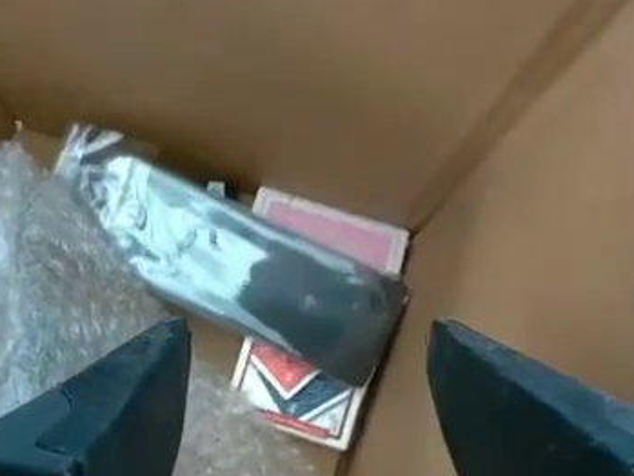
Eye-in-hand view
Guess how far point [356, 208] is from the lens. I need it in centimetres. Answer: roughly 37.9 centimetres
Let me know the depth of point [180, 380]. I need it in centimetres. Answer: roughly 9.3 centimetres
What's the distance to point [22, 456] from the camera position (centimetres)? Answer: roughly 5.5 centimetres
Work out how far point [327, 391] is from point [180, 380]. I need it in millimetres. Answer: roughly 263 millimetres
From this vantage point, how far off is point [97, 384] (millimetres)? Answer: roughly 72 millimetres
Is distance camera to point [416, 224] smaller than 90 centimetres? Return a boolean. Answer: true
